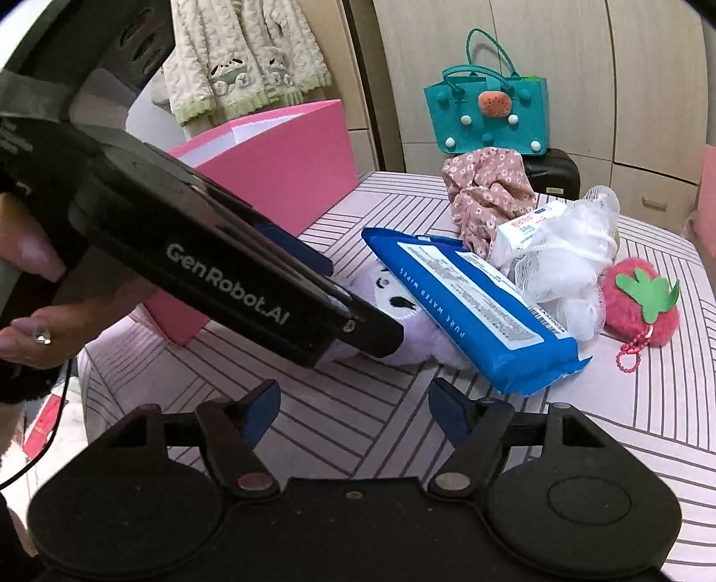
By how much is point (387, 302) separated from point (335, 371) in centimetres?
5.2

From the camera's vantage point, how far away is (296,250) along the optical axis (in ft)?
0.59

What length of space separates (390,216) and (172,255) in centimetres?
27.0

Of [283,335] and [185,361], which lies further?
[185,361]

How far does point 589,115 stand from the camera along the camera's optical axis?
647mm

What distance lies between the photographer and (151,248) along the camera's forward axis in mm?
61

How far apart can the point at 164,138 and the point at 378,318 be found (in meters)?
1.61

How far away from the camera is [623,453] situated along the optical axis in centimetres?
5.1

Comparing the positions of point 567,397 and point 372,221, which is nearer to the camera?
point 567,397

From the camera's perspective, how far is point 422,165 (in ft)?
3.37

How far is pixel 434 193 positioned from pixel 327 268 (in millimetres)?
199

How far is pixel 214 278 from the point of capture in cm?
7.1

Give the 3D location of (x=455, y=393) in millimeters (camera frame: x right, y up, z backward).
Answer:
(37, -30, -113)

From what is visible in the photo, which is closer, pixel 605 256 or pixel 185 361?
pixel 605 256

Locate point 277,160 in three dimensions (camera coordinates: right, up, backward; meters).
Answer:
(-0.065, 0.131, -0.266)

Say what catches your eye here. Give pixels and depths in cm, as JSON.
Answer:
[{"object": "blue wipes pack", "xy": [470, 309], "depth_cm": 13.9}]

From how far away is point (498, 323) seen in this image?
0.13m

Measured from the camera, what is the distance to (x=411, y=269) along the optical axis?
0.17m
